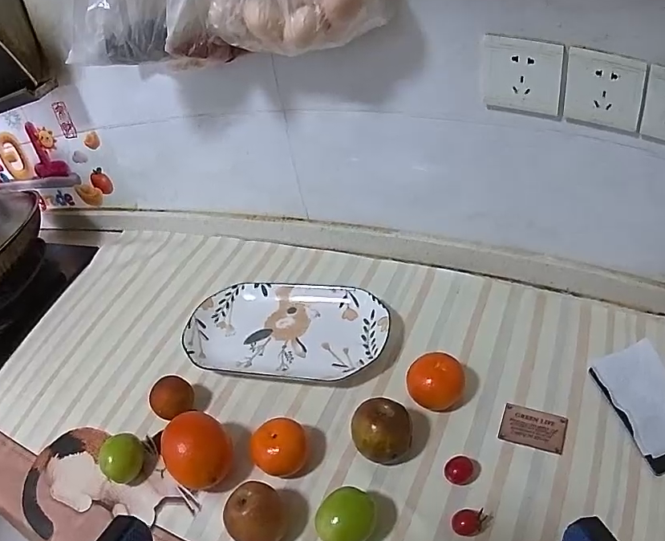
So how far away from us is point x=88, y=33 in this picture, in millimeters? About 509 mm.
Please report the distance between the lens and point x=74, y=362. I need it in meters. About 0.703 m.
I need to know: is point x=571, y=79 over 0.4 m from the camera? Yes.
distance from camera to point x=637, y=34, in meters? About 0.408 m.
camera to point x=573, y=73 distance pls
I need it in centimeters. About 46.9 cm.
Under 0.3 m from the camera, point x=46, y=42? No.
